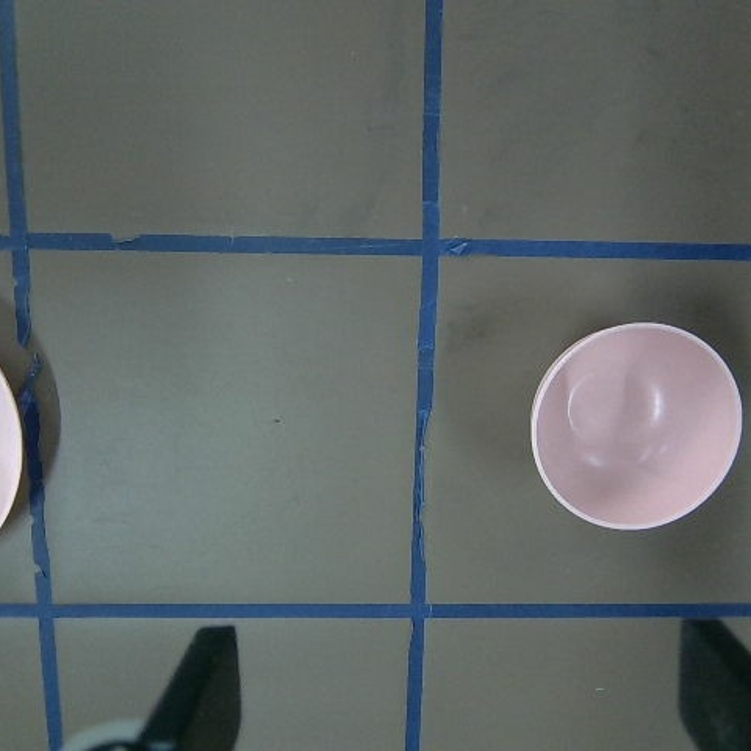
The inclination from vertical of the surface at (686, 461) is 27°.
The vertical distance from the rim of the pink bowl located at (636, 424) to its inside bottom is 5 cm.
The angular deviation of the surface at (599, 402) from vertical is 89°.
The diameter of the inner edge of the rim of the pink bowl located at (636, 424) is 11 cm.
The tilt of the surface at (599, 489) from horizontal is 65°.
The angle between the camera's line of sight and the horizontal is 79°.
